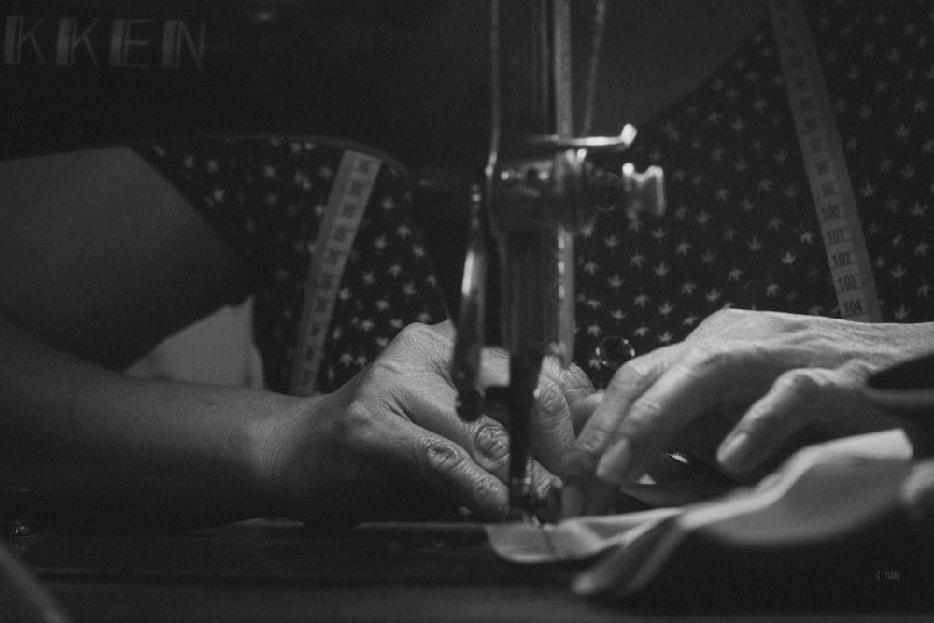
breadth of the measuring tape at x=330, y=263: 1.8 cm
